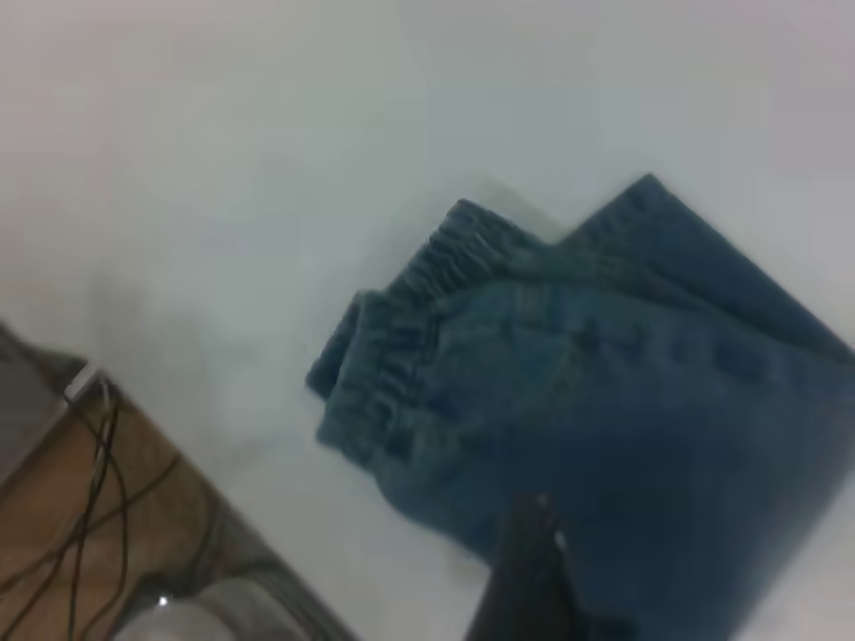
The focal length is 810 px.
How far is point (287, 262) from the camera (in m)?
0.519
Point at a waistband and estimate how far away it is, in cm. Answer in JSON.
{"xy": [401, 347], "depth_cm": 48.9}
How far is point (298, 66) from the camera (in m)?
0.532
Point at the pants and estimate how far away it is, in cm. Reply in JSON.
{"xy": [628, 414], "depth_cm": 45.9}
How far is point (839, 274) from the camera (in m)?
0.469
